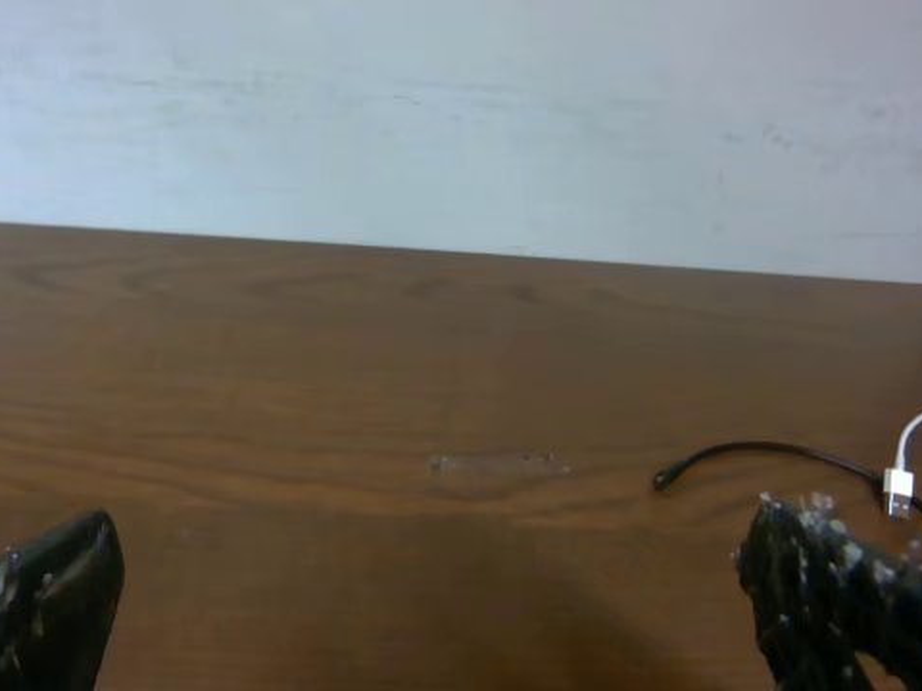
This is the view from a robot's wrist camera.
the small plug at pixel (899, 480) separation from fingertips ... 14.8 in
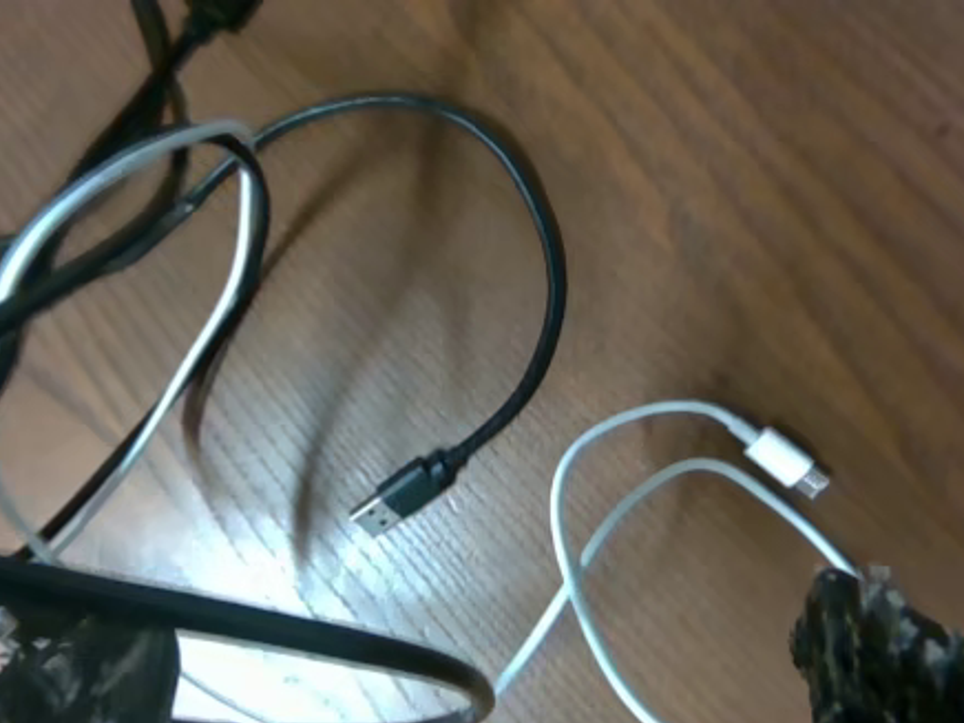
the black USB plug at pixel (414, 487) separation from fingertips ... 5.4 in
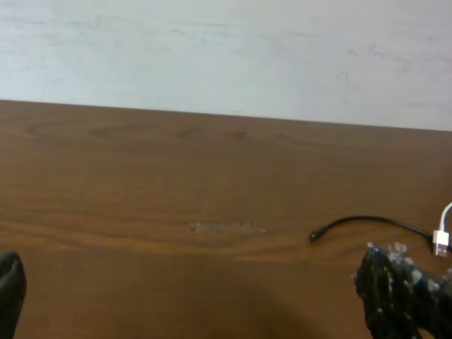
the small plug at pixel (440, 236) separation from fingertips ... 14.8 in
